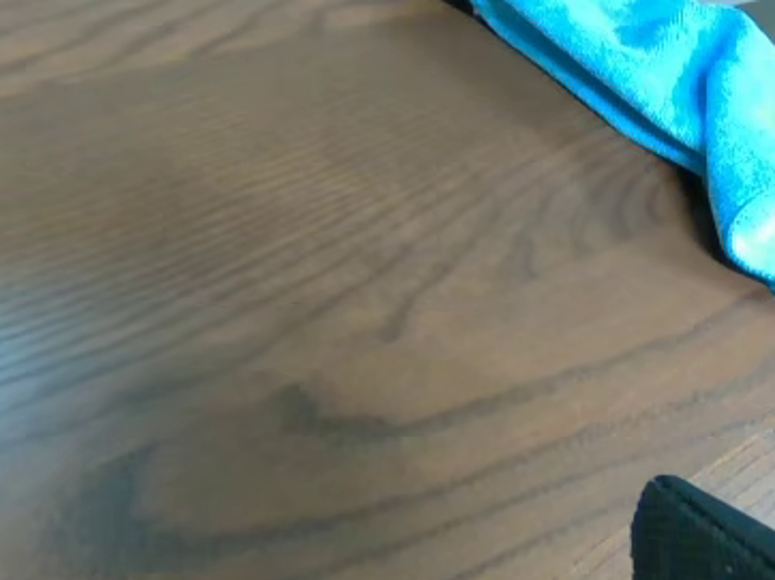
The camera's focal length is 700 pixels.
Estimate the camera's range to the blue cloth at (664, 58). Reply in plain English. Around 368 millimetres.
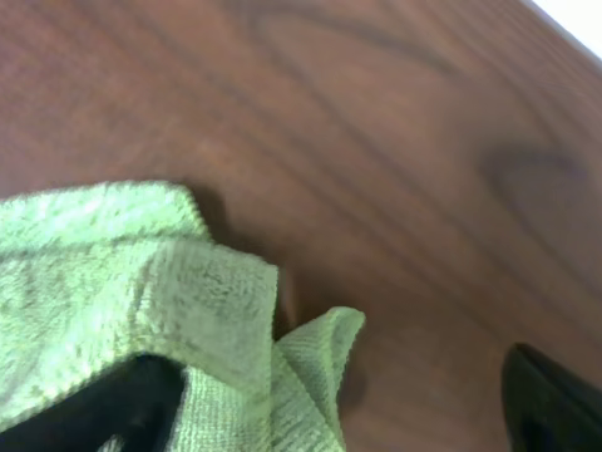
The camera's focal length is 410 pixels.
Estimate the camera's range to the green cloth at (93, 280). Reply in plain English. Around 130 millimetres.
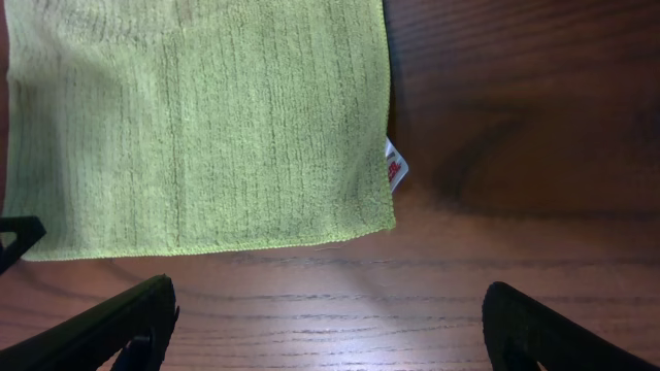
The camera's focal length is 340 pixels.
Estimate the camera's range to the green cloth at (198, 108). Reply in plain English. Around 219 millimetres.
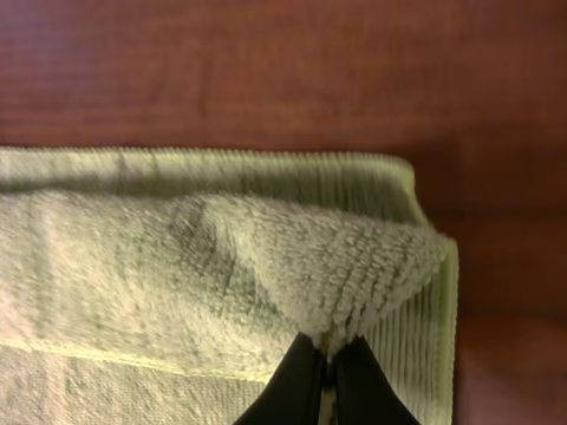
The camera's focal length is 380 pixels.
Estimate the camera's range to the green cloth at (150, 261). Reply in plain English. Around 129 millimetres.
